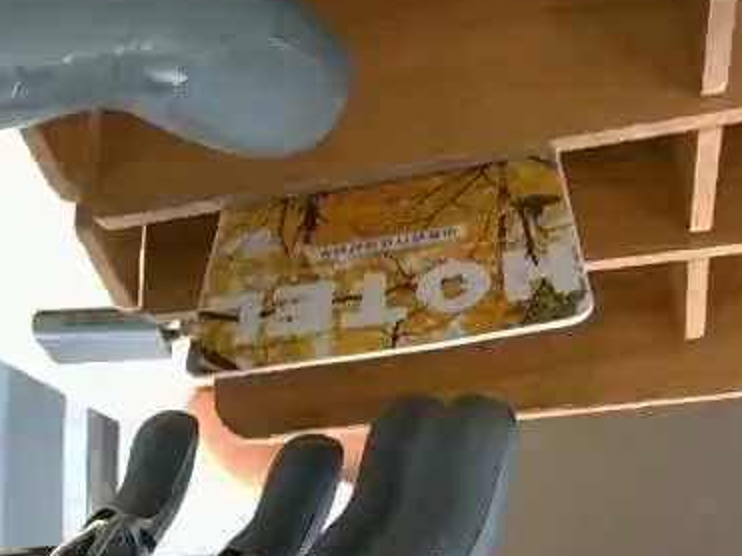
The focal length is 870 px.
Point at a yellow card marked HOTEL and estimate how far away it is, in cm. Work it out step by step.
Position in the image: (395, 267)
Edges: (199, 298), (576, 236)
Size in pixels = sqrt((576 - 199)**2 + (298 - 236)**2) = 382 px
Real size ~ 5.4 cm
Distance = focal length * real size / size in pixels = 870 * 5.4 / 382 = 12.3 cm
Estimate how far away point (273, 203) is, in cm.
14.1
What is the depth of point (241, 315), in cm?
12.2
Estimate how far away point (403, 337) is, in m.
0.111
